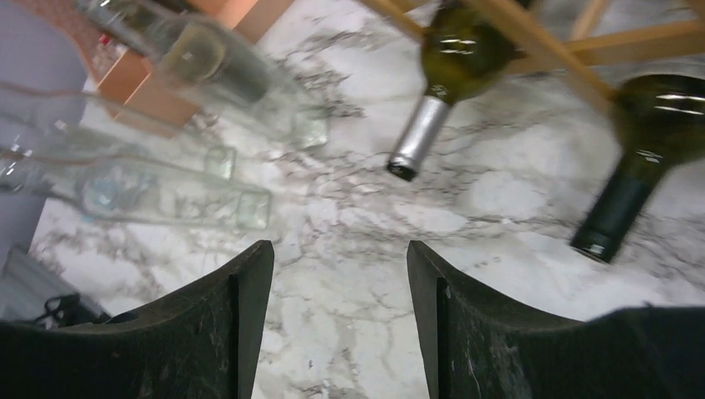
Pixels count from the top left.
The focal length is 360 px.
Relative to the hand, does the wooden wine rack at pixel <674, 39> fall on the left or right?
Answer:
right
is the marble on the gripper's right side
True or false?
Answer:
true
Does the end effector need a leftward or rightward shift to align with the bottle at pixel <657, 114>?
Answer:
right
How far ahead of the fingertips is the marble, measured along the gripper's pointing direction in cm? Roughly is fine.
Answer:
14cm
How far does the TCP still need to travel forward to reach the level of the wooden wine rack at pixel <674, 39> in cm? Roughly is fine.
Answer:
11cm
